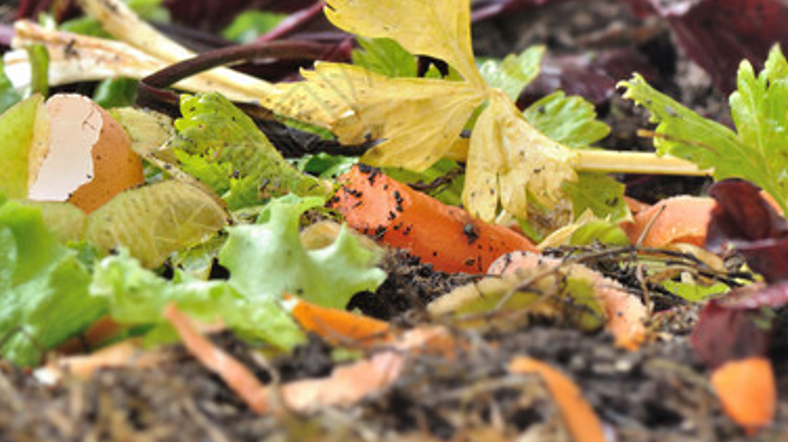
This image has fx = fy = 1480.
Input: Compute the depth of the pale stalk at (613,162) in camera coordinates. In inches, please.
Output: I'd say 21.8 in.
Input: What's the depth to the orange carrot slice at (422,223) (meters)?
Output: 0.513 m from the camera.
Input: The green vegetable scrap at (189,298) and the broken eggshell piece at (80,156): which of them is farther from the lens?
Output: The broken eggshell piece is further away.
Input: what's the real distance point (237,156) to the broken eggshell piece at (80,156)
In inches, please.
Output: Best guess: 2.2 in.
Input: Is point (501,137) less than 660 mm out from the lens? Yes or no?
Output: Yes.
